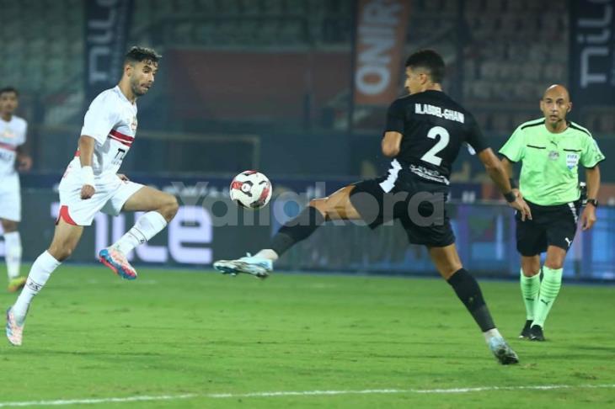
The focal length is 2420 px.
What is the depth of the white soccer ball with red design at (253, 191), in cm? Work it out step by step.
Endpoints: (229, 189), (272, 189)
Real size ≈ 32.4 cm
Size in the image = 272 − 229 = 43 px
Depth = focal length × real size ÷ size in the image = 2420 × 32.4 ÷ 43 = 1823.4 cm
